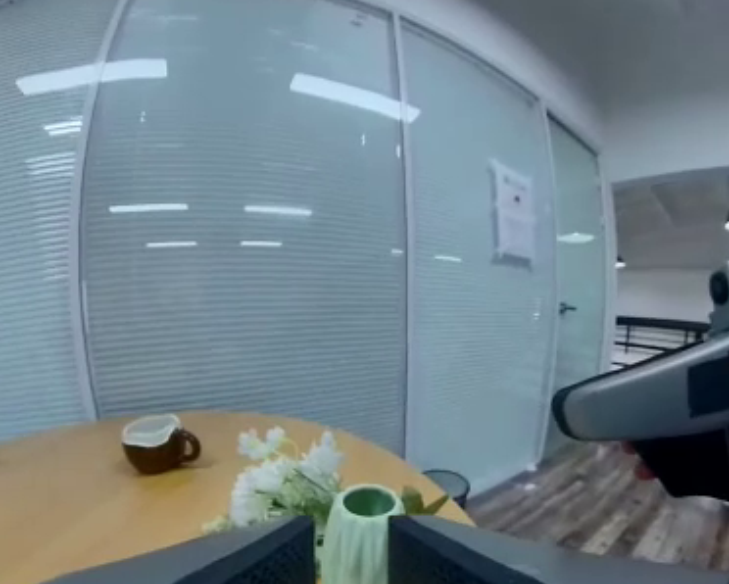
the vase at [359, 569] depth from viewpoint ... 0.11 m
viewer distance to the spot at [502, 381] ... 1.39 m
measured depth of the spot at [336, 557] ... 0.11 m
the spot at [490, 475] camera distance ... 1.35 m
